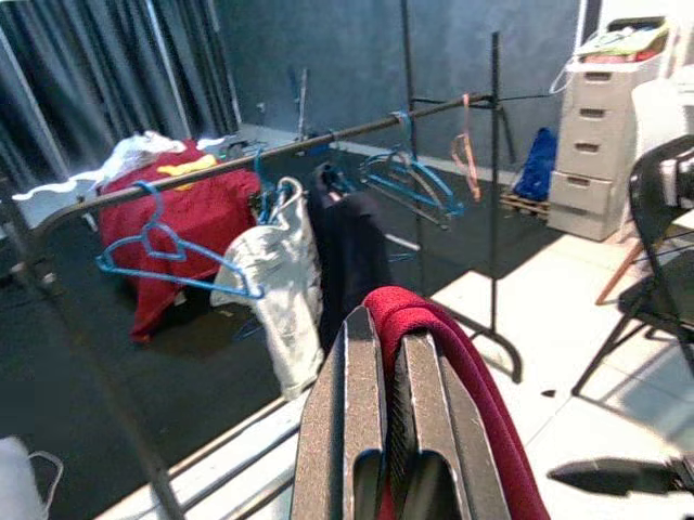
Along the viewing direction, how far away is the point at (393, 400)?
8.1cm.

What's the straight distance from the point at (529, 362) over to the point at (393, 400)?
142.3cm.

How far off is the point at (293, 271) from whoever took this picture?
77.7cm.

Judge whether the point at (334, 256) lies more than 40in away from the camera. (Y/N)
N.

